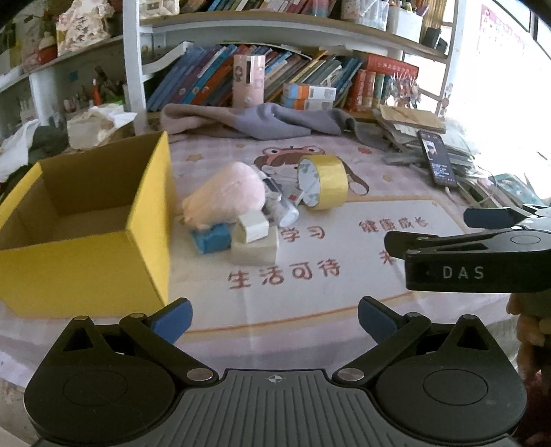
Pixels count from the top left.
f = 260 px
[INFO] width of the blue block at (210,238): 0.031m
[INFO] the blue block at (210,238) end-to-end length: 0.045m
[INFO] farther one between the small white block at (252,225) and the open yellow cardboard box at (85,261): The small white block
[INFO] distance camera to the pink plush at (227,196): 0.295m
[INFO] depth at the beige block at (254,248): 0.288m
